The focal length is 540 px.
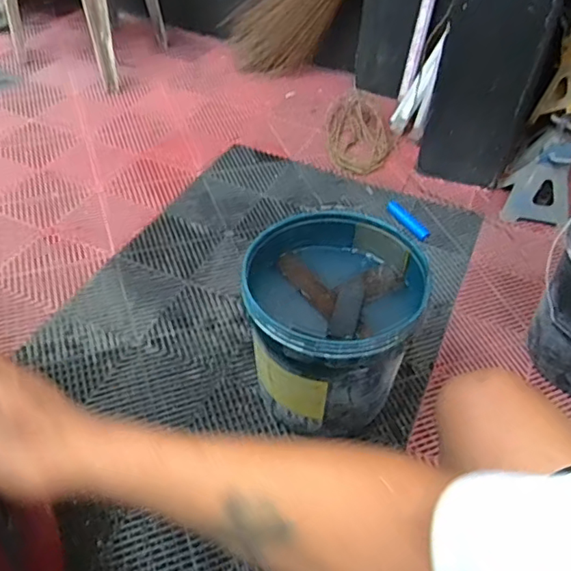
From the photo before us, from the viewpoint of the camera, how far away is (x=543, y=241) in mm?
1519

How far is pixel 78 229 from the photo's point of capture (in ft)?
4.821

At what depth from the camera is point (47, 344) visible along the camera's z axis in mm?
1183

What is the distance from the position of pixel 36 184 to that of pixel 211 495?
1455mm

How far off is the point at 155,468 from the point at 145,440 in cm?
1.8

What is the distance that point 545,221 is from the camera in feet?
5.149

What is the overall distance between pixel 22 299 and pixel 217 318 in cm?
43.6

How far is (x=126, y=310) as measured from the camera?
1.260 metres

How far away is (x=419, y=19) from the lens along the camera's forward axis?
1933 mm

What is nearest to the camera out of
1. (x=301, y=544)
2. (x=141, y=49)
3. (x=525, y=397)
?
(x=301, y=544)

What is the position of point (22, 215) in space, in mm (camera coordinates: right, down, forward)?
(-678, -177, 1492)

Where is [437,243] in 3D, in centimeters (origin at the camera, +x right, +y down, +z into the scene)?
(41.8, -11.3, 146.7)

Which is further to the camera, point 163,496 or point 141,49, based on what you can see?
point 141,49

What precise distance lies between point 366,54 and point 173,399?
1.569 meters

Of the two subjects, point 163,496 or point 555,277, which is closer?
point 163,496

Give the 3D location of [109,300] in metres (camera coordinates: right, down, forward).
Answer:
(-0.398, 0.037, 1.284)

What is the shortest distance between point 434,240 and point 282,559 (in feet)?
4.142

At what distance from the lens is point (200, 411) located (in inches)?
42.37

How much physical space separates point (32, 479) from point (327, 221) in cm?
75.8

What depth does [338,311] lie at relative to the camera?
3.046ft

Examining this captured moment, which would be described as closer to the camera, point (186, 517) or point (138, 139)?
point (186, 517)

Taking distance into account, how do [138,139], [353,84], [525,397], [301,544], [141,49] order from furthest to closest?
1. [141,49]
2. [353,84]
3. [138,139]
4. [525,397]
5. [301,544]

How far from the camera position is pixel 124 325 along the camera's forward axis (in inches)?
48.24
